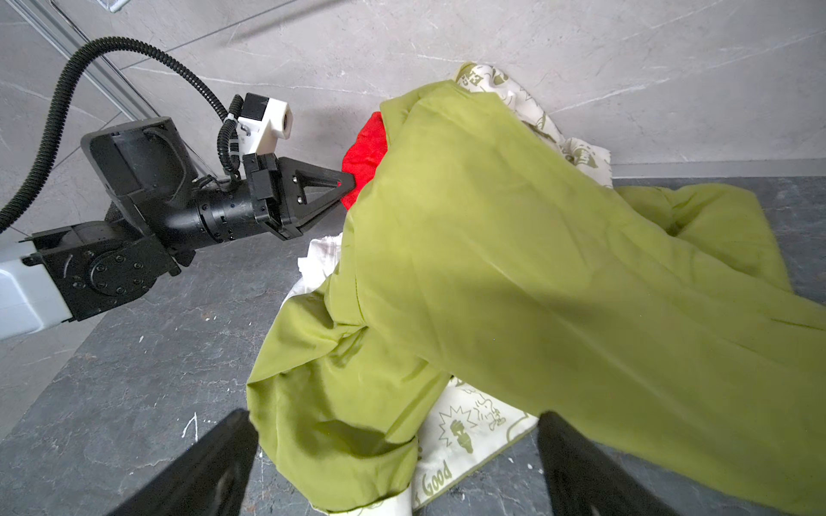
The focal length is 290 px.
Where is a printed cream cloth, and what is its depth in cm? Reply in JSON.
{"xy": [477, 78], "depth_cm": 29.6}
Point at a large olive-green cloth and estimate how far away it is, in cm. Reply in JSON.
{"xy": [615, 308], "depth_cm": 17.7}
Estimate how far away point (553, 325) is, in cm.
19.0
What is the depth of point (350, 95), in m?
0.409
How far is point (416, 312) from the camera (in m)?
0.227
